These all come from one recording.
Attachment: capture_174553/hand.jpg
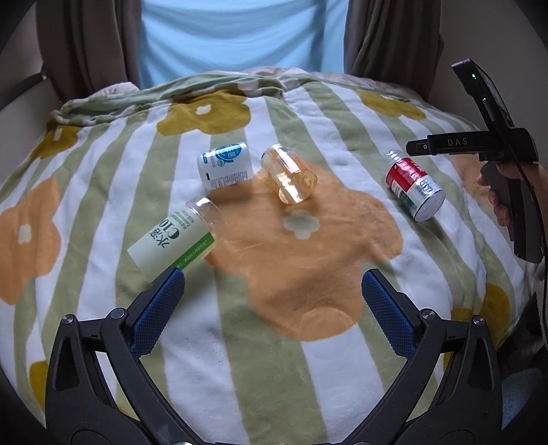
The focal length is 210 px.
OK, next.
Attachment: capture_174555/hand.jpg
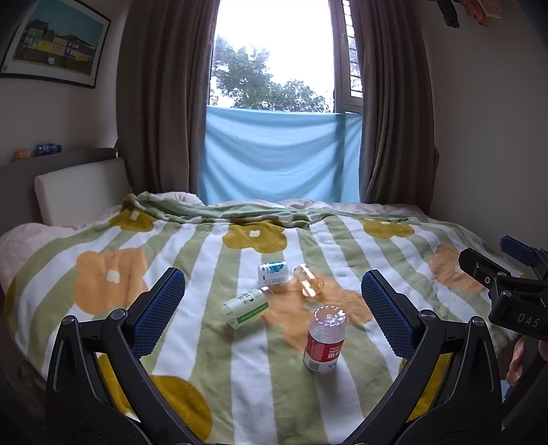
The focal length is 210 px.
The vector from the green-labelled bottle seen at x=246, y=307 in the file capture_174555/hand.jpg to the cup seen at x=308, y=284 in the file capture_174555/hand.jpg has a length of 0.186 m.
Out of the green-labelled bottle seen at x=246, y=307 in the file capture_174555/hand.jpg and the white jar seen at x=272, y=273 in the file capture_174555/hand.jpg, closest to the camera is the green-labelled bottle.
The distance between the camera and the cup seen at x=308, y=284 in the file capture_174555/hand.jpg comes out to 0.505 m.
